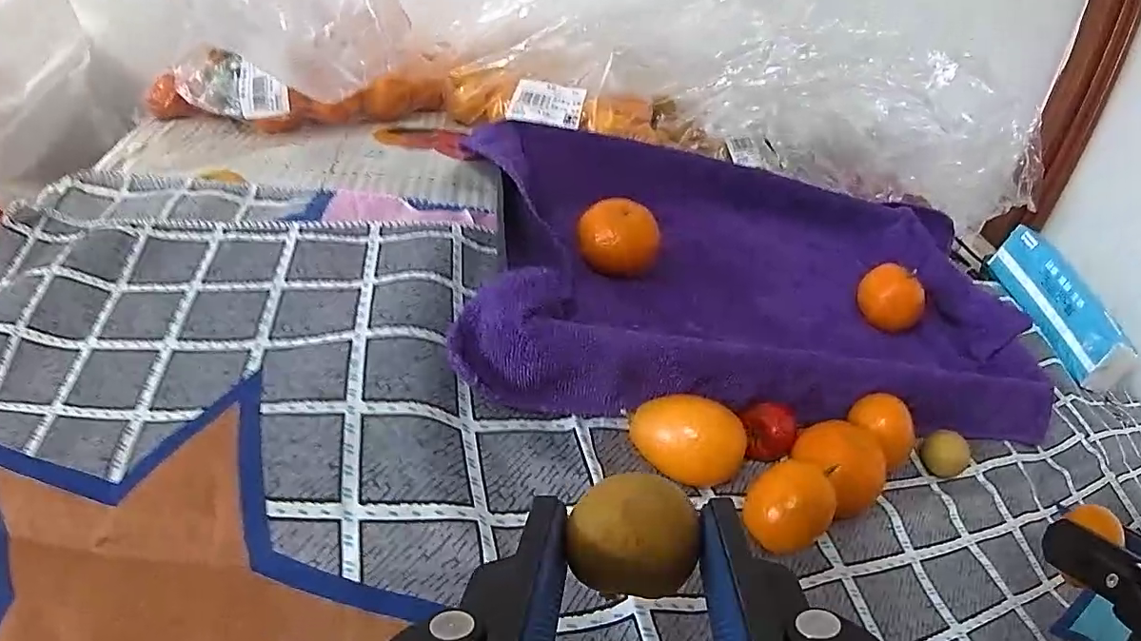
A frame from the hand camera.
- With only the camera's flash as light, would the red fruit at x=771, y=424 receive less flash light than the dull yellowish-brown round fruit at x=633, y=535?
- Yes
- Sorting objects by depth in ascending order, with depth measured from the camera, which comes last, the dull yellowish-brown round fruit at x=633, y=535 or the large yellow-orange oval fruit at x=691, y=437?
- The large yellow-orange oval fruit
